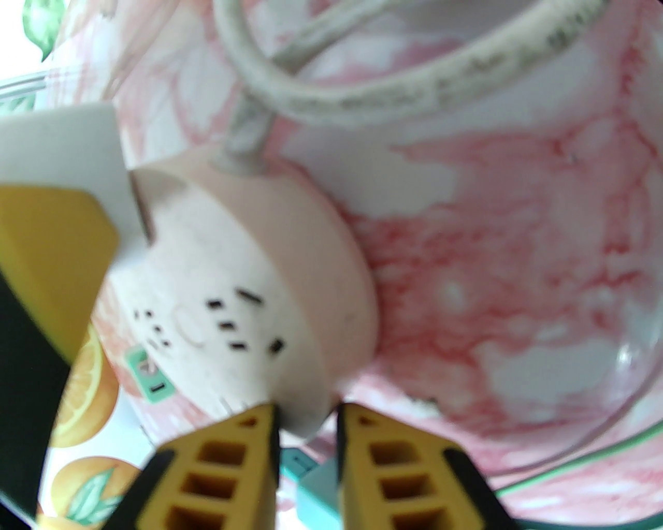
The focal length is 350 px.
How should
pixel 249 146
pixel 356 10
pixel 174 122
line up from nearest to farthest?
1. pixel 356 10
2. pixel 249 146
3. pixel 174 122

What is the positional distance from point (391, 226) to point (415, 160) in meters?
0.02

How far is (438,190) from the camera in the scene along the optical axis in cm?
7.2

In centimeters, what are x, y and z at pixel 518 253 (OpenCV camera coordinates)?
(4.4, 0.0, 6.4)

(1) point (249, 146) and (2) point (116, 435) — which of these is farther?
(2) point (116, 435)

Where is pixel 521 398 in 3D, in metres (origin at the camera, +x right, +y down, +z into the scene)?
(0.055, 0.038, 0.070)

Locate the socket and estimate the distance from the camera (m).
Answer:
(248,279), 0.074 m

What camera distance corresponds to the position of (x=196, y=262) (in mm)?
81

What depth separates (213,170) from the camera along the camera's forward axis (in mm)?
76

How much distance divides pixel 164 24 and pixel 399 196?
135mm

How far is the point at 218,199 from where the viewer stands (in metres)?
0.07

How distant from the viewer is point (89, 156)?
70mm

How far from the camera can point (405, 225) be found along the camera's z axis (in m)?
0.08

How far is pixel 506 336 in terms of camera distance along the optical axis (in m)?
0.07

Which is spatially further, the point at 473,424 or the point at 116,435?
the point at 116,435

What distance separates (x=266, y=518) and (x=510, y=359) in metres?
0.07

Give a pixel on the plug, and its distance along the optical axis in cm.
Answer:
(67, 140), 6.6 cm

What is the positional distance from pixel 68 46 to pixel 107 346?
41.8 centimetres

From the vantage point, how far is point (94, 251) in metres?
0.06
